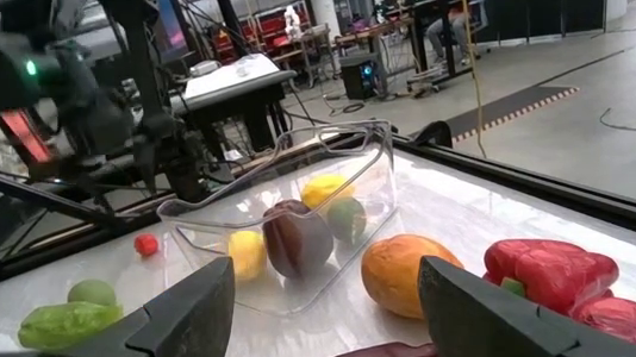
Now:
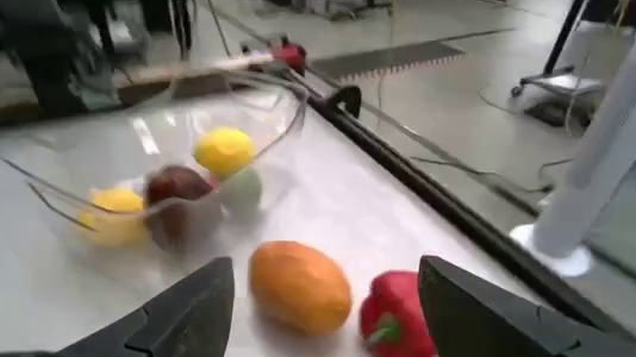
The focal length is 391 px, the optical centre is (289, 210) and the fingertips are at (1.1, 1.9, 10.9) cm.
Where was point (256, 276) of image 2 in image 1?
[367, 276]
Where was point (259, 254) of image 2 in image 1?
[366, 256]
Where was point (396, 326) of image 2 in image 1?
[518, 286]
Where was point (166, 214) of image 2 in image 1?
[277, 226]
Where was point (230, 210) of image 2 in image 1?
[342, 239]
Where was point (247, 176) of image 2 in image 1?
[348, 201]
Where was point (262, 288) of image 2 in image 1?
[375, 284]
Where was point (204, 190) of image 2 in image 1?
[309, 210]
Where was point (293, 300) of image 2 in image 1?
[405, 283]
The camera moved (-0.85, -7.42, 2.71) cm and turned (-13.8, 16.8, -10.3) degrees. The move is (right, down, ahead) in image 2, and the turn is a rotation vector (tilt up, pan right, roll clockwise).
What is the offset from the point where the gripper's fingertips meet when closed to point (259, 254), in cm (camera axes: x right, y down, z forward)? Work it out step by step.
Match in image 1: (366, 256)
Lens distortion: small
Corrected for the turn = (366, 256) rotated by (13.8, -16.8, 10.3) degrees = (249, 164)
Disparity in y = 164 - 254 = -90 px
Pixels from centre = 164 - 210 = -46 px
Depth = (focal length * move down - pixels from centre * move ahead) / disparity = (391 * (-7.42) - (-46) * 2.71) / (-90) = (-2901.22 - (-124.66)) / (-90) = -2776.56 / (-90) = 30.9 cm
Right of the camera = (x - centre x) * depth / focal length = (259 - 289) * 30.9 / 391 = -2.4 cm
Down from the camera = (y - centre y) * depth / focal length = (254 - 210) * 30.9 / 391 = 3.5 cm
From the fingertips = (right, down, depth) - fingertips = (-2.4, 3.5, 30.9) - (1.1, 1.9, 10.9) = (-3.5, 1.6, 20.0) cm
Between the fingers? no
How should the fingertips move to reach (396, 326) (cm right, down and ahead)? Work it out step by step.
Match in image 1: (518, 286)
Lens distortion: small
Corrected for the turn = (518, 286) rotated by (13.8, -16.8, 10.3) degrees = (373, 213)
Disparity in y = 213 - 326 = -113 px
Pixels from centre = 213 - 210 = 3 px
Depth = (focal length * move down - pixels from centre * move ahead) / disparity = (391 * (-7.42) - 3 * 2.71) / (-113) = (-2901.22 - 8.13) / (-113) = -2909.35 / (-113) = 25.7 cm
Right of the camera = (x - centre x) * depth / focal length = (396 - 289) * 25.7 / 391 = 7.0 cm
Down from the camera = (y - centre y) * depth / focal length = (326 - 210) * 25.7 / 391 = 7.6 cm
From the fingertips = (right, down, depth) - fingertips = (7.0, 7.6, 25.7) - (1.1, 1.9, 10.9) = (5.9, 5.7, 14.8) cm
Between the fingers? no
